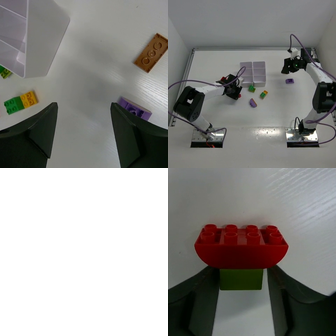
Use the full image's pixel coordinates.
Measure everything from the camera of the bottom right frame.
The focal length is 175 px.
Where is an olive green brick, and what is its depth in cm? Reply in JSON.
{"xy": [241, 275], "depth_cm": 12.6}
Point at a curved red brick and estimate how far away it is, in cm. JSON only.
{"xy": [241, 245], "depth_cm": 11.1}
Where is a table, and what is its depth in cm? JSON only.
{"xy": [307, 189], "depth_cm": 13.5}
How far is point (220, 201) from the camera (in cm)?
13.3
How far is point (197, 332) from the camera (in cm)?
8.7
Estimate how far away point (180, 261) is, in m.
0.15
